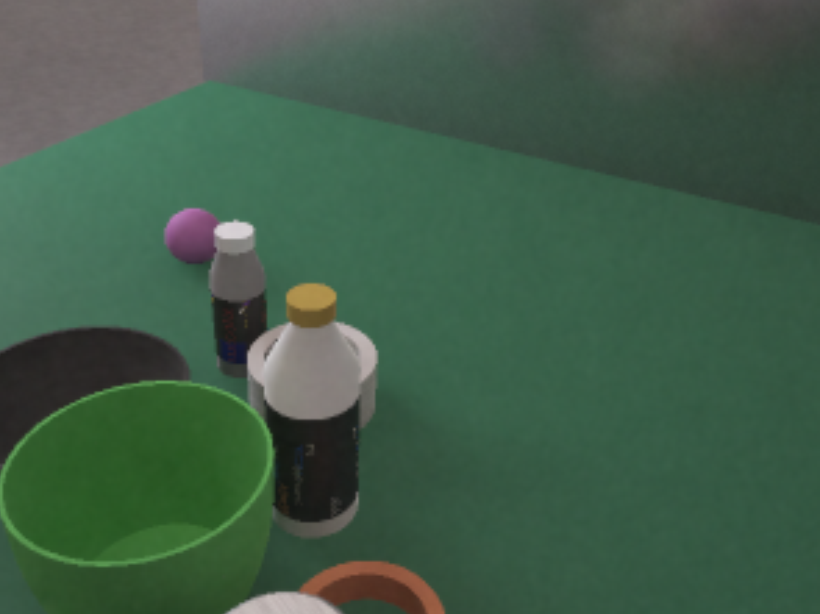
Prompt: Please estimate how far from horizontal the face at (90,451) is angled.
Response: 85°

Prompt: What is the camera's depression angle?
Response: 33°

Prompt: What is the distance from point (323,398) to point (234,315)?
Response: 20 cm

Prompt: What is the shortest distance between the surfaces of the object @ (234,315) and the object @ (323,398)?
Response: 13 cm

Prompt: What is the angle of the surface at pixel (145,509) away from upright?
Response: 21°

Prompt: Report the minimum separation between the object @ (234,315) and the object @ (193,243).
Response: 14 cm

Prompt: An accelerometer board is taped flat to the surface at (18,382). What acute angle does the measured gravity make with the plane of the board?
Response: 38°

